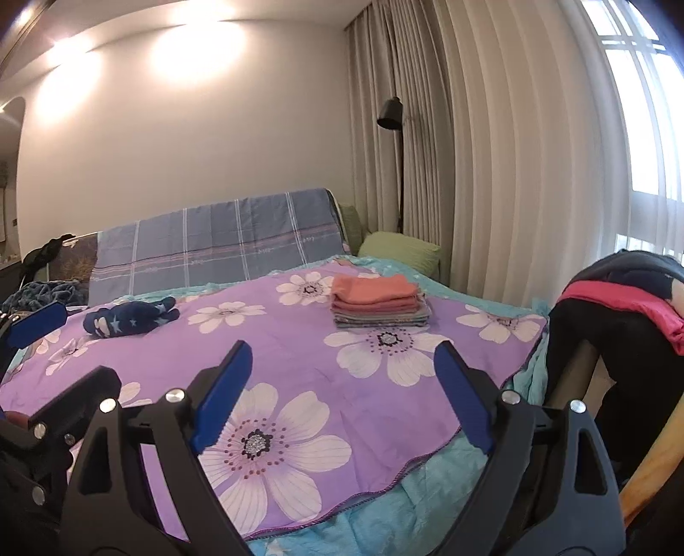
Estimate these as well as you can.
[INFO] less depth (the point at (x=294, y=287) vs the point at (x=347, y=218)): The point at (x=294, y=287).
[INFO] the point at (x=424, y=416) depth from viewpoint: 0.3 meters.
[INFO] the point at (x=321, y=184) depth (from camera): 1.7 meters.
